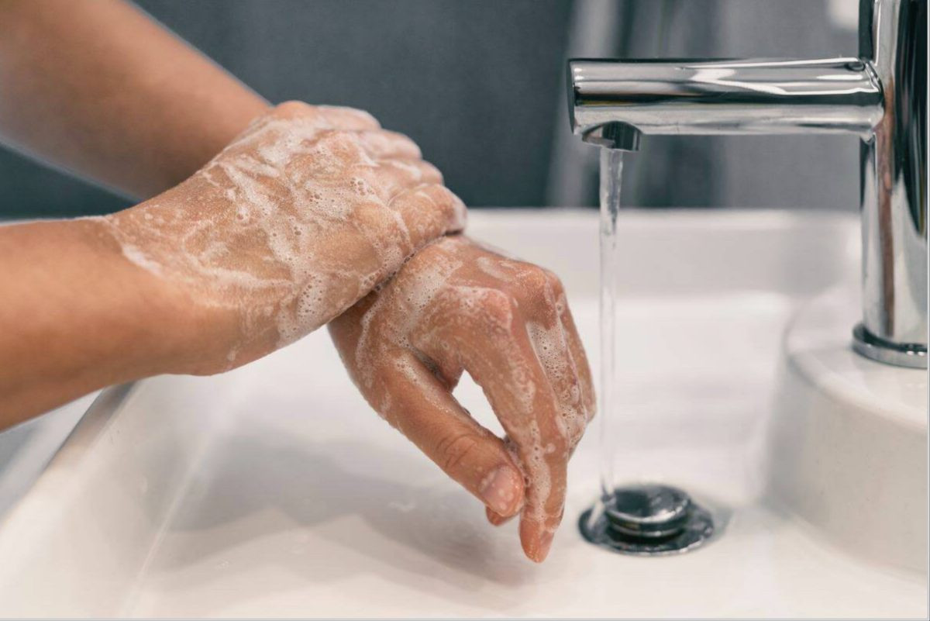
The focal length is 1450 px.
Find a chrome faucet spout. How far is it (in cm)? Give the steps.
Pixel: (727, 94)
Edge pixels: (571, 94), (880, 98)
Size in pixels = sqrt((880 - 571)**2 + (98 - 94)**2) = 309 px
True size ~ 13.2 cm
Depth = focal length * true size / size in pixels = 1450 * 13.2 / 309 = 61.9 cm
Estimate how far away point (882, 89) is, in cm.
63.4
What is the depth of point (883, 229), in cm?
66.2
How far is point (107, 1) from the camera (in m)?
0.742
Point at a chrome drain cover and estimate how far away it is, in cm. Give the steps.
Pixel: (647, 522)
Edge pixels: (578, 521), (712, 522)
Size in pixels = sqrt((712 - 578)**2 + (522 - 521)**2) = 134 px
True size ~ 6.2 cm
Depth = focal length * true size / size in pixels = 1450 * 6.2 / 134 = 67.1 cm
